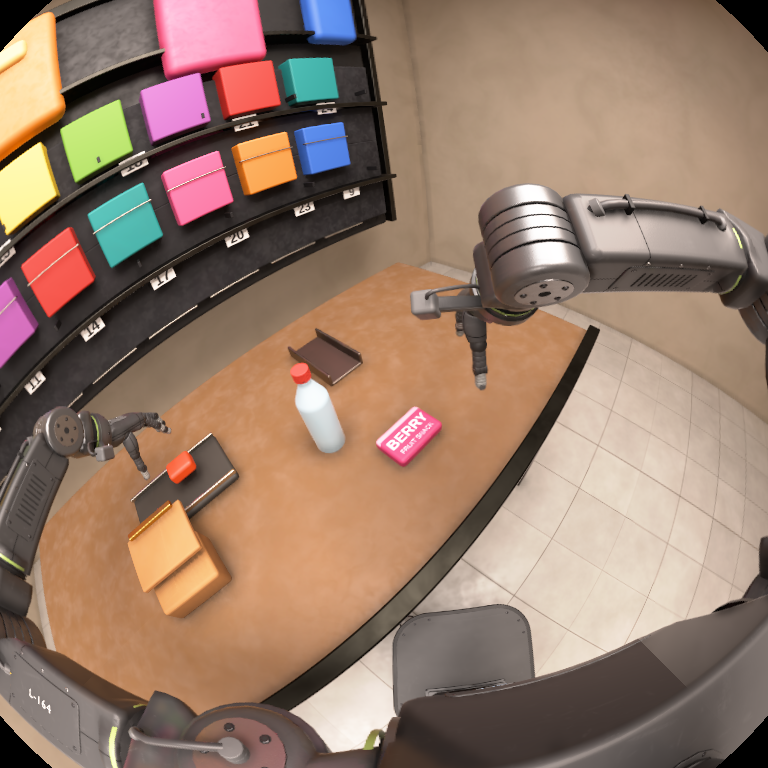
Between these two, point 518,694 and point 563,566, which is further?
point 563,566

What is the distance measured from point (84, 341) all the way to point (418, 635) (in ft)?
4.762

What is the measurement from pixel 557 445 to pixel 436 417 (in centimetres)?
116.2

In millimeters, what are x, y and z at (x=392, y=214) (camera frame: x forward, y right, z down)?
(1468, 46, -908)

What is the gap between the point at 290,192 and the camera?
3.291ft

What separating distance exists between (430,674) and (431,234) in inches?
126.55

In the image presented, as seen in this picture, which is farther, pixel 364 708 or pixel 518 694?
pixel 364 708

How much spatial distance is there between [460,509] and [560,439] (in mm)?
1257

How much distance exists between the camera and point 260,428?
24.08 inches

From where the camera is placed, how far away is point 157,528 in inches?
15.04

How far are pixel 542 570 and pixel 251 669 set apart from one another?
1.161m

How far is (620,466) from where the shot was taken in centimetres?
121.9

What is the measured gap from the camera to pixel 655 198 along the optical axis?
1140 millimetres

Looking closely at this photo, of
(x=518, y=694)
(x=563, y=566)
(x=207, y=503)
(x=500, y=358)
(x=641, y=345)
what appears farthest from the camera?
(x=641, y=345)

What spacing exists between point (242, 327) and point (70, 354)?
1.278 meters

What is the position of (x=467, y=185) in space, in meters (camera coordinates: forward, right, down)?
(2.144, 0.706, -1.678)

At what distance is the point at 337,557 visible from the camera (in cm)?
41.3

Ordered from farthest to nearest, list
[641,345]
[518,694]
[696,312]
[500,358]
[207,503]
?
1. [641,345]
2. [696,312]
3. [500,358]
4. [207,503]
5. [518,694]

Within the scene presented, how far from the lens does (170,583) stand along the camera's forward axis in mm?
335

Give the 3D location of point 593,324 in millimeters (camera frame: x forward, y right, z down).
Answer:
(2016, 1673, -475)

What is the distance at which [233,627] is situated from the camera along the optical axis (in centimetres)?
33.0

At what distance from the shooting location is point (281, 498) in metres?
0.494

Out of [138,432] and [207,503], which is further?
[138,432]
